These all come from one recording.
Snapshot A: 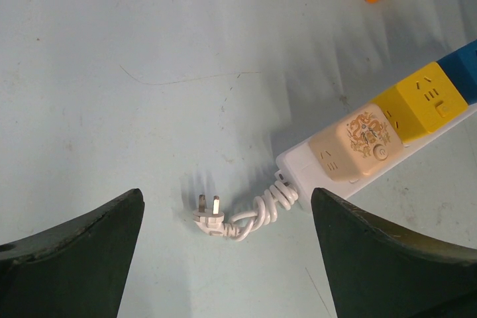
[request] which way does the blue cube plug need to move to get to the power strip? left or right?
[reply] left
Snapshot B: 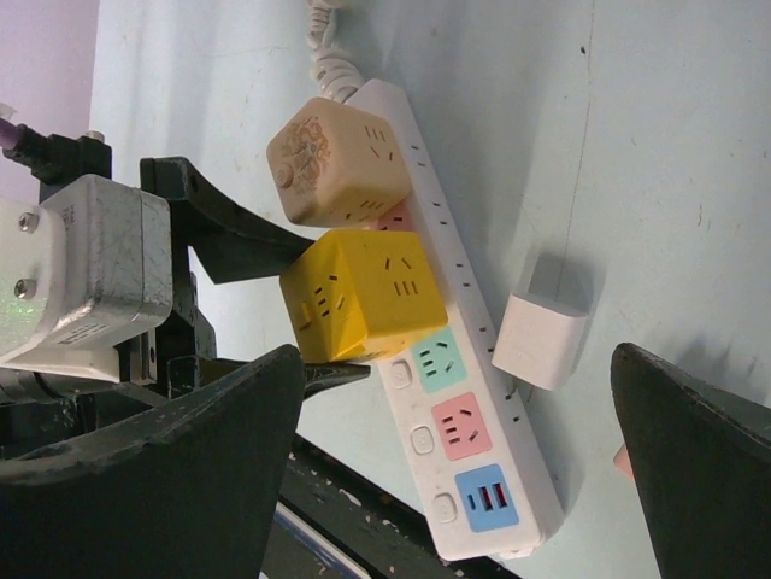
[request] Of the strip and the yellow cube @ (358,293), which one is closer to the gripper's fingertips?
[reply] yellow cube
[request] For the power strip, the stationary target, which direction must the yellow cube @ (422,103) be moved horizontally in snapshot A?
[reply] left
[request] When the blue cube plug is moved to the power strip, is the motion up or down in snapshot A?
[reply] down
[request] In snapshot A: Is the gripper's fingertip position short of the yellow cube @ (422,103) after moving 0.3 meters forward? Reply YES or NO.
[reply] NO
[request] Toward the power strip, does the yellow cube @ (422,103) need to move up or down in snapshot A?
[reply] down
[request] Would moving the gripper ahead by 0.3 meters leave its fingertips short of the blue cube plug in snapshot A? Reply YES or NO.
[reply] NO
